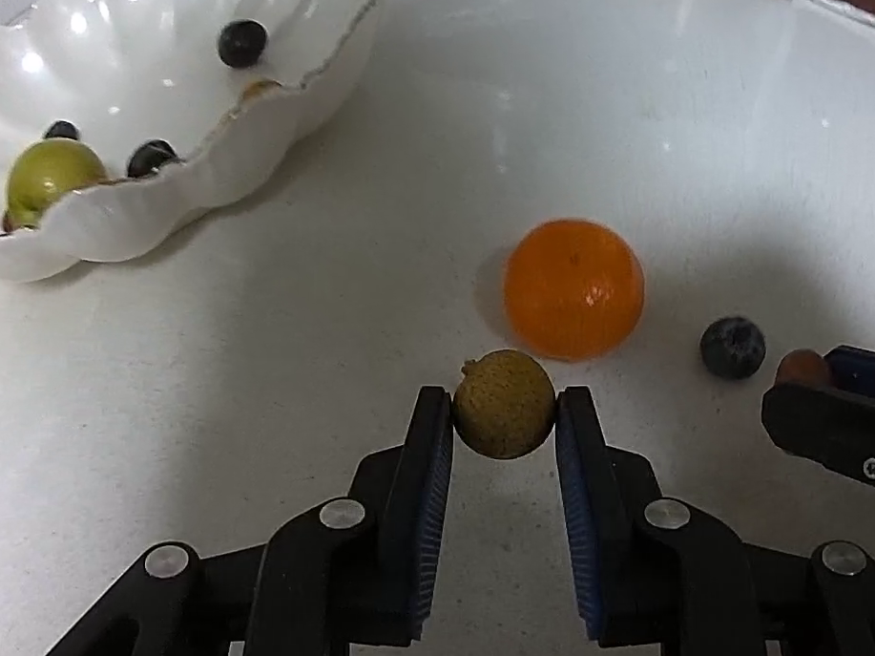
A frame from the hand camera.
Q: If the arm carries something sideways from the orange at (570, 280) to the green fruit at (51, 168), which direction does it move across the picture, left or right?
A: left
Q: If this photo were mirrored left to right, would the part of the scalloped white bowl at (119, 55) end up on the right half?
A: yes
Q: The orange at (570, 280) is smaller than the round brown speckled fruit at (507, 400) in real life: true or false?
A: false
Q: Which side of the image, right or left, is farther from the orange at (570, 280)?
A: left
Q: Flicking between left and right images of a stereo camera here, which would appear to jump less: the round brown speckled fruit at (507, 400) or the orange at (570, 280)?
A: the orange
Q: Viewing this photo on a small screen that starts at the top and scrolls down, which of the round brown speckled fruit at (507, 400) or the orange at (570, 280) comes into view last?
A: the round brown speckled fruit
